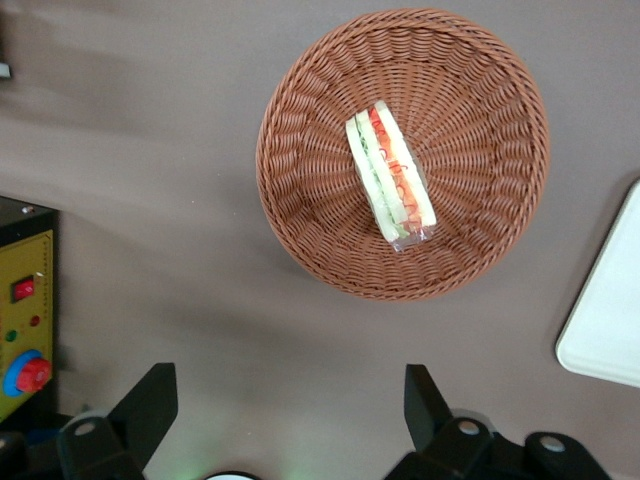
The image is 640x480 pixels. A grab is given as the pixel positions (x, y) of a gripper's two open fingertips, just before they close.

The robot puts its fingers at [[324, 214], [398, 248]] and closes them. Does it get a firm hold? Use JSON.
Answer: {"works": false, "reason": "slips"}

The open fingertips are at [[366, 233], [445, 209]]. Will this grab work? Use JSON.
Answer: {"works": true}

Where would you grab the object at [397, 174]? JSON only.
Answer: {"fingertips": [[347, 193], [433, 155]]}

